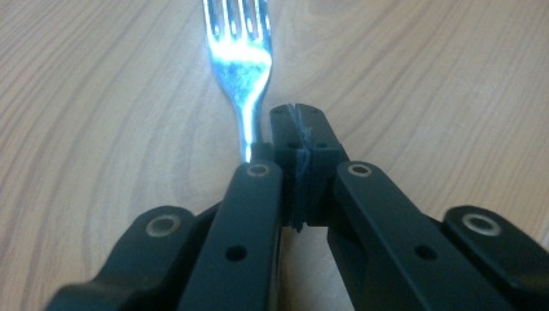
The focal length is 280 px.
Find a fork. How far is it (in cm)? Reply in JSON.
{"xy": [242, 78], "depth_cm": 10.5}
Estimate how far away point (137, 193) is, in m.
0.103
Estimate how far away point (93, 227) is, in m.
0.101
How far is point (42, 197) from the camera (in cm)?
9.9
